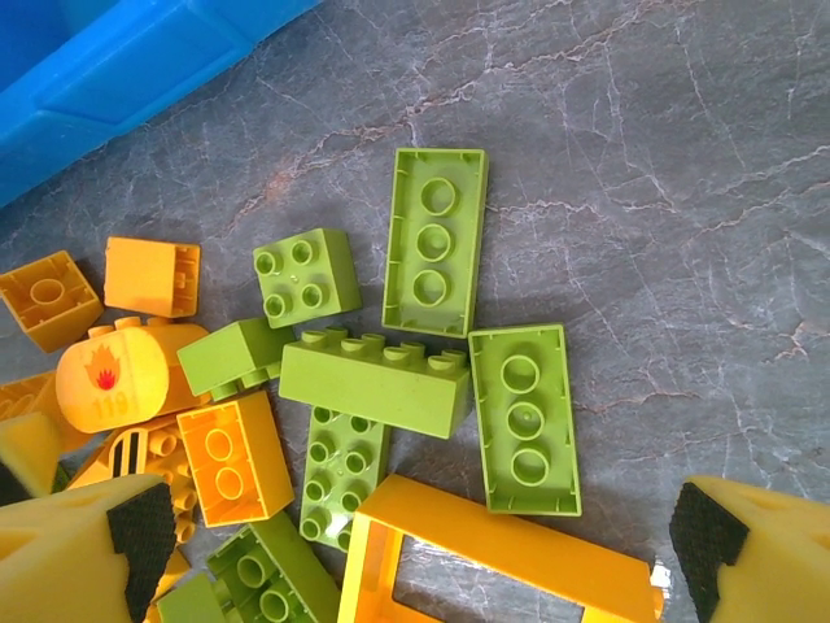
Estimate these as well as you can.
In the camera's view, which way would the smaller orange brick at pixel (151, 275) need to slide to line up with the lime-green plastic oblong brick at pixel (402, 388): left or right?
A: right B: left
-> A
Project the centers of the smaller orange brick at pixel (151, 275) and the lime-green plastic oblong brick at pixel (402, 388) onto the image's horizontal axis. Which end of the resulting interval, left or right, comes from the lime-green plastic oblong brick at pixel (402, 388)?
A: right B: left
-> A
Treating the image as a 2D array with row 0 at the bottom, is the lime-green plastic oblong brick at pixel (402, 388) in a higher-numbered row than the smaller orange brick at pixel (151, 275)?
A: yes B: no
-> B
